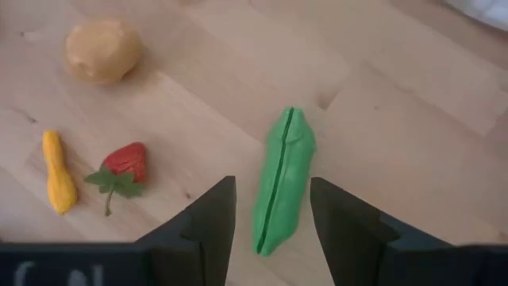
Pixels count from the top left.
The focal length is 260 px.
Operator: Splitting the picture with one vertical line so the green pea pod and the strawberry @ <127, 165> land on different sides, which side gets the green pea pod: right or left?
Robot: Right
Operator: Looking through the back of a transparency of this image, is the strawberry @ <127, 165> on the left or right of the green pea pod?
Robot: Right
